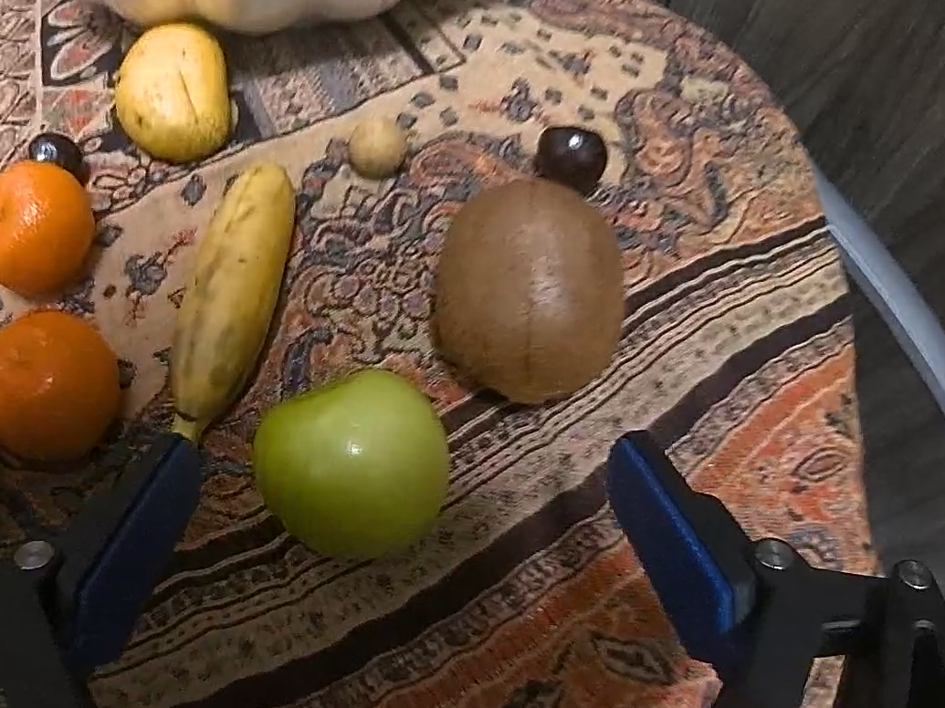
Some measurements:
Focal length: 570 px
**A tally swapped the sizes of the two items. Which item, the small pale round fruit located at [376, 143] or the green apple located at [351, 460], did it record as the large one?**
the small pale round fruit

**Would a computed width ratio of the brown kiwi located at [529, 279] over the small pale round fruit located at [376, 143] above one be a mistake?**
no

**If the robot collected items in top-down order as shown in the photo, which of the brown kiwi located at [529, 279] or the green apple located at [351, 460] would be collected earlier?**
the brown kiwi

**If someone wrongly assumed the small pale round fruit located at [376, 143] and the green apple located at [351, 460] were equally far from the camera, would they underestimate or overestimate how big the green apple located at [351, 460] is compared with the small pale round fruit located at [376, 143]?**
overestimate

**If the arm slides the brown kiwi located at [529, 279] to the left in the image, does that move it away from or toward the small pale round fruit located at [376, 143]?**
toward

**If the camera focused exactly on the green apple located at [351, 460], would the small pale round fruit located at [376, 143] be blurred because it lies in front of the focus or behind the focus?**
behind the focus

